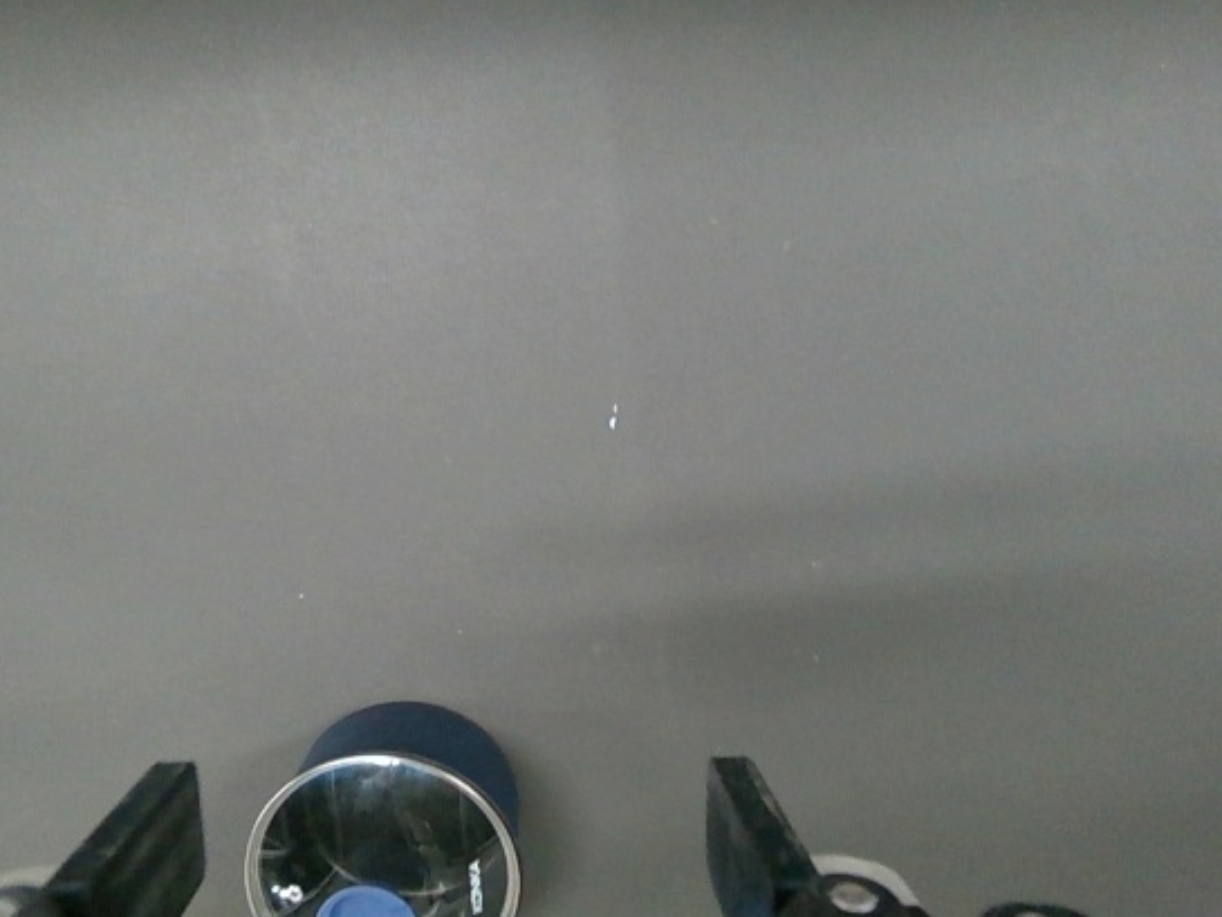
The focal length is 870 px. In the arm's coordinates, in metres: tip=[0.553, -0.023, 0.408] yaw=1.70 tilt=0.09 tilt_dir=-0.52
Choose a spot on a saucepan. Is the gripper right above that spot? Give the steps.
Saucepan: pixel (386, 873)
Spot straight below the gripper: (531, 480)
Error right in the picture: about -0.091 m
Error up in the picture: about -0.234 m
Picture right, in the arm's axes = (cos(yaw), sin(yaw)) = (cos(1.70), sin(1.70)) = (-0.129, 0.992)
Picture up, in the arm's axes = (-sin(yaw), cos(yaw)) = (-0.992, -0.129)
Move = error right * picture right + error up * picture up = -0.091 * (-0.129, 0.992) + (-0.234) * (-0.992, -0.129) = (0.244, -0.060) m
Goal = tip + move = (0.553, -0.023) + (0.244, -0.060) = (0.797, -0.083) m
Distance to move = sqrt(0.244^2 + (-0.060)^2) = 0.251 m
Lined up (within 0.02 m)? 0.251 >= 0.02, so no
